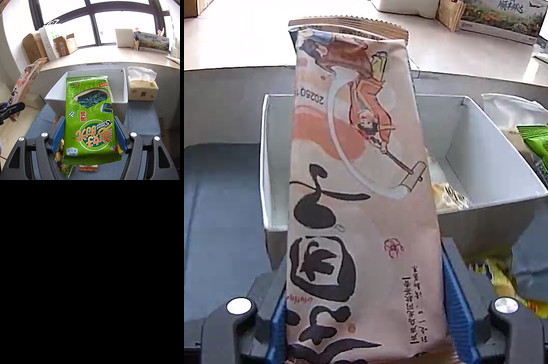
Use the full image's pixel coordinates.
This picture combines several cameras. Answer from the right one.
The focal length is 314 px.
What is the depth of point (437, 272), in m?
0.094
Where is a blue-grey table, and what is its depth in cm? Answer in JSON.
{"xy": [216, 219], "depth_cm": 35.2}
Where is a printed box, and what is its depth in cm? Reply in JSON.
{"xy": [502, 5], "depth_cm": 71.7}
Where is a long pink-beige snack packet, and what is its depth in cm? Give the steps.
Pixel: (364, 194)
Opposite edges: (289, 195), (431, 191)
Apparent size = √((431 − 289)² + (195 − 191)²) = 142 px
Real size ≈ 4.7 cm
Depth = focal length × real size / apparent size = 314 × 4.7 / 142 = 10.4 cm
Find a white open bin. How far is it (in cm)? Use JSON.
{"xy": [486, 158], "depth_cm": 40.7}
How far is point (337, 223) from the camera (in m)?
0.093
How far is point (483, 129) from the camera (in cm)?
41.3
